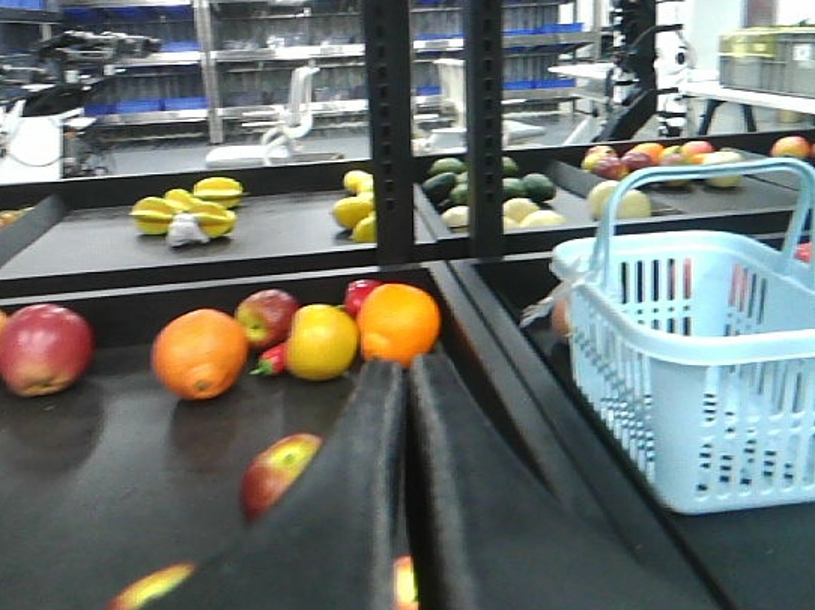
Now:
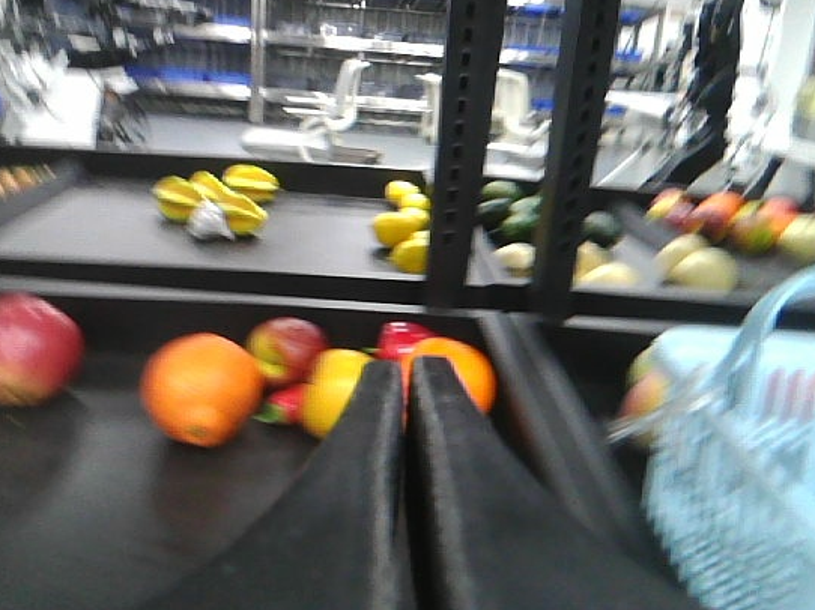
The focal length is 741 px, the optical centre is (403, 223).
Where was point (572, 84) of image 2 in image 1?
[472, 60]
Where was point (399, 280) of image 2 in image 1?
[358, 249]
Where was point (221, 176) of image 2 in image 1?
[191, 191]
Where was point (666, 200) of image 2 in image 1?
[596, 153]
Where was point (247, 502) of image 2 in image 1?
[250, 432]
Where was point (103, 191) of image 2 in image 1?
[82, 218]
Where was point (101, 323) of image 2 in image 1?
[105, 321]
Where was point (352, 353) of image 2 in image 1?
[320, 306]
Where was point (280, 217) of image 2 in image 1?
[249, 218]
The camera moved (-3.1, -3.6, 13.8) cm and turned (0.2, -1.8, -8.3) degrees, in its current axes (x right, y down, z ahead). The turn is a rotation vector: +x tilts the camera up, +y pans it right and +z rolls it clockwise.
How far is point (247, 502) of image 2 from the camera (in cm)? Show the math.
In image 1: (250, 432)
Lens distortion: small
With the camera's turn undone = (250, 432) rotated by (-0.2, 1.8, 8.3) degrees = (245, 411)
Disparity in y = 411 - 502 = -91 px
Pixels from centre = 411 - 223 = 188 px
Depth = (focal length * move down - pixels from centre * move ahead) / disparity = (741 * (-3.6) - 188 * 13.8) / (-91) = (-2667.6 - 2594.4) / (-91) = -5262 / (-91) = 57.8 cm
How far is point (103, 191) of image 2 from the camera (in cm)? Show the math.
In image 1: (82, 218)
Lens distortion: small
With the camera's turn undone = (82, 218) rotated by (-0.2, 1.8, 8.3) degrees = (113, 177)
Disparity in y = 177 - 191 = -14 px
Pixels from centre = 177 - 223 = -46 px
Depth = (focal length * move down - pixels from centre * move ahead) / disparity = (741 * (-3.6) - (-46) * 13.8) / (-14) = (-2667.6 - (-634.8)) / (-14) = -2032.8 / (-14) = 145.2 cm
